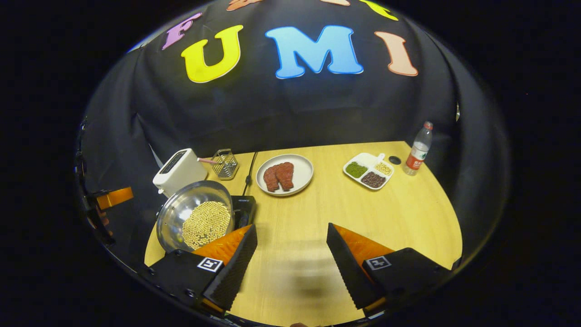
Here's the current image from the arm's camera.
viewer distance to the point at (351, 146): 0.623 metres
the point at (320, 138) distance from viewpoint: 0.644 metres
distance between the point at (234, 82) and the point at (402, 90): 0.738 metres
farther from viewpoint the point at (234, 82) vs the point at (298, 261): The point at (234, 82)
the point at (333, 111) depth from viewpoint: 0.553 metres
